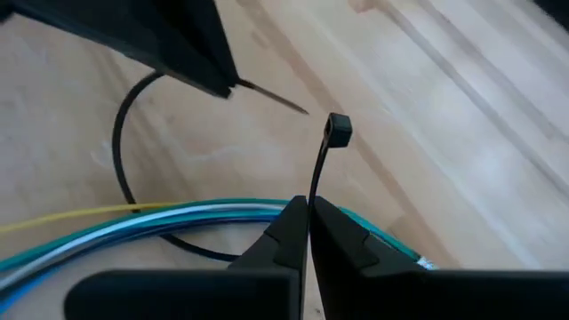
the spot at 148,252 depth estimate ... 5 inches
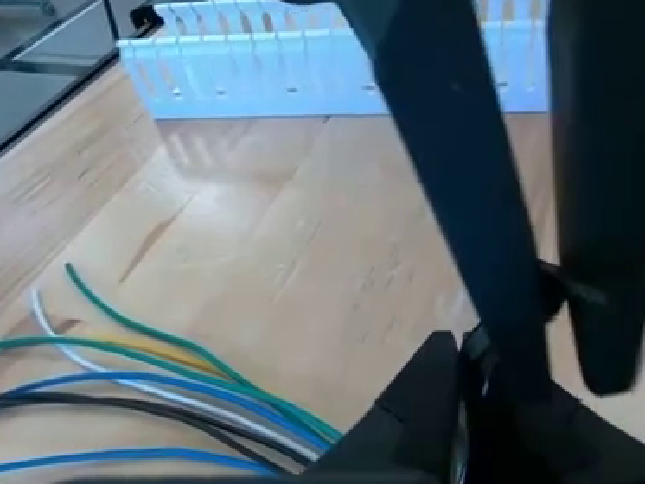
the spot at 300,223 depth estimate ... 10 inches
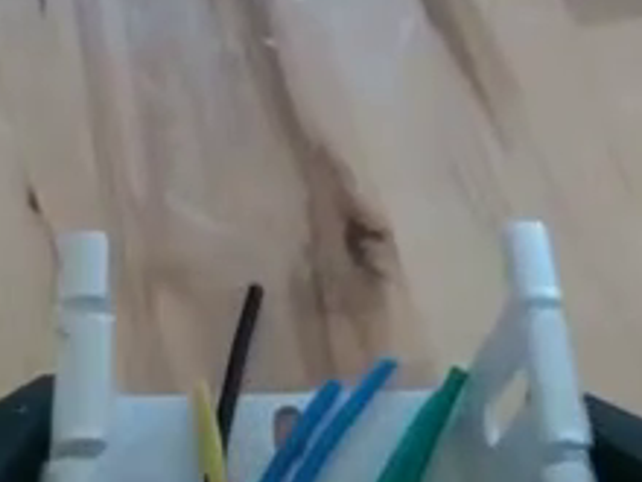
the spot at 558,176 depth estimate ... 6 inches
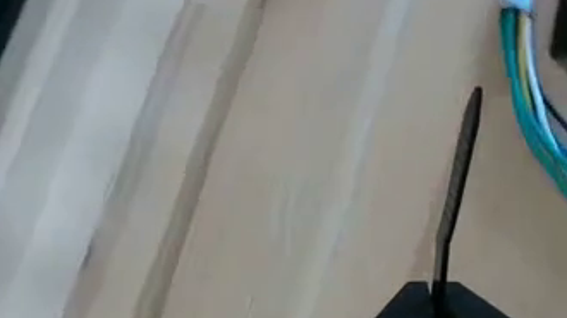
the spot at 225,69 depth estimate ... 11 inches
